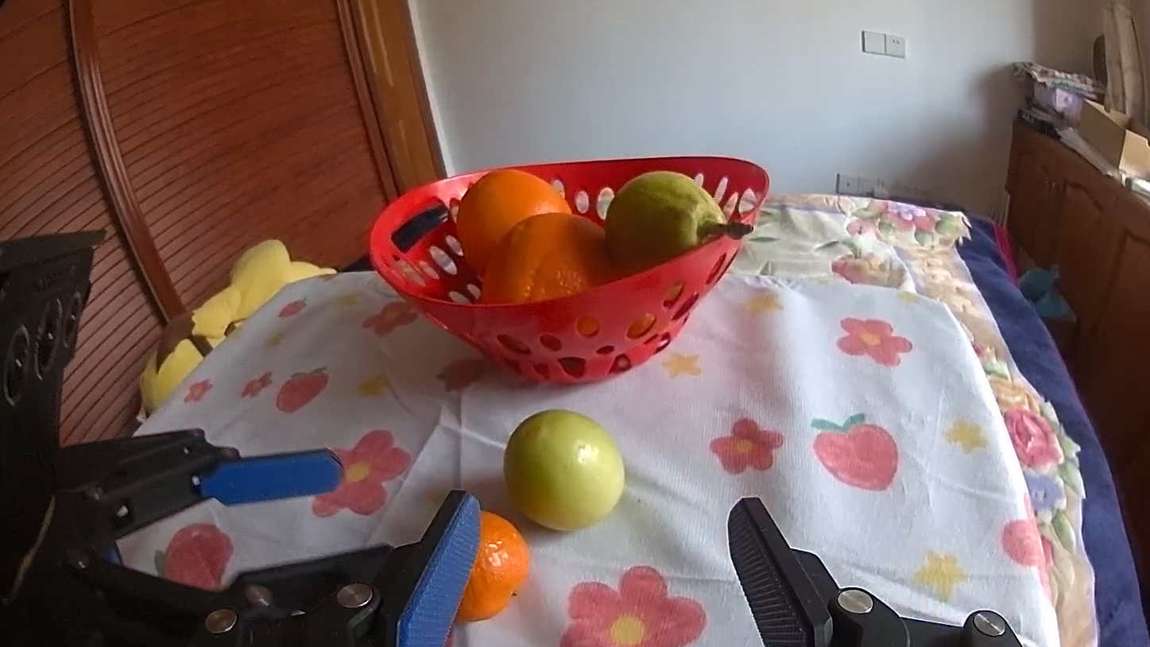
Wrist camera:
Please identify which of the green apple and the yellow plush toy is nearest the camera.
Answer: green apple
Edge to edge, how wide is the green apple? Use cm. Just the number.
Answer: 5.0
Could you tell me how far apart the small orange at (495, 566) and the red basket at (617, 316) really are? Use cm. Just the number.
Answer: 11.8
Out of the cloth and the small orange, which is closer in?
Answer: small orange
